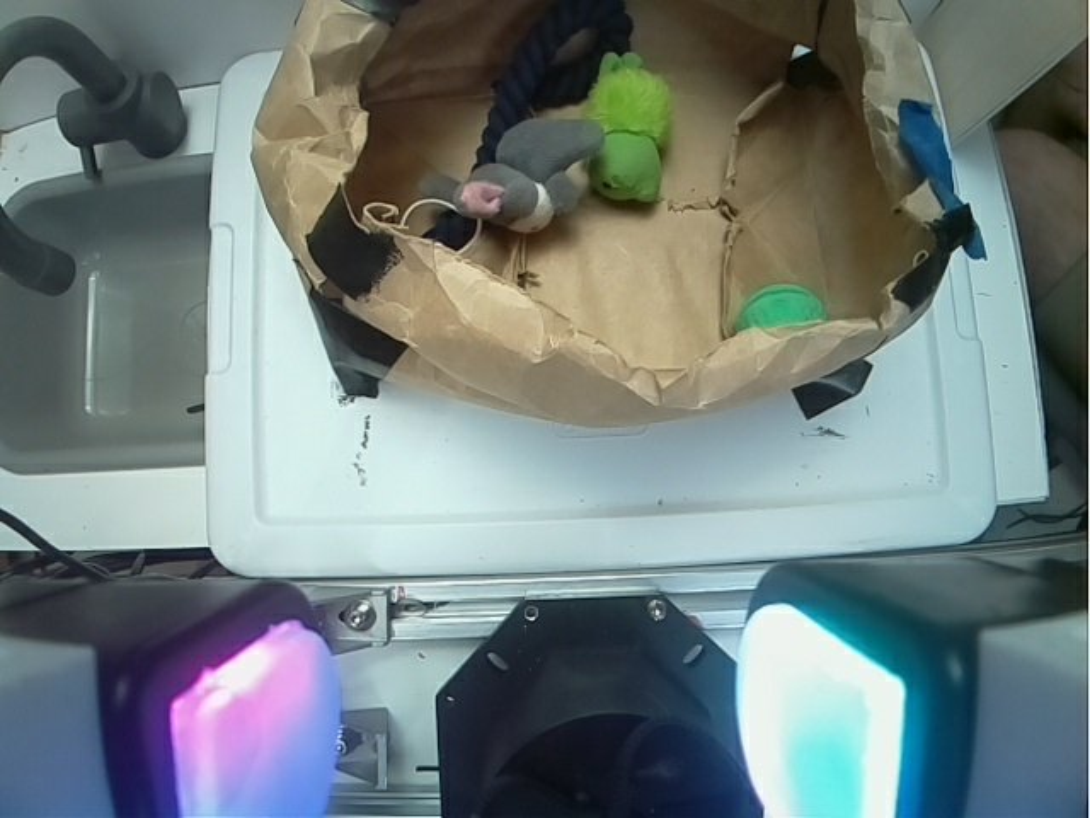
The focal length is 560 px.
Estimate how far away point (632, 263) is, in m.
0.289
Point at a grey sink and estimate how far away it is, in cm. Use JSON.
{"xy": [101, 322], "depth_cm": 37.9}
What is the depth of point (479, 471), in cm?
28.8
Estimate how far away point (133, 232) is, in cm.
36.6
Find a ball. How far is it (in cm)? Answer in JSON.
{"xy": [779, 309], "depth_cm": 24.5}
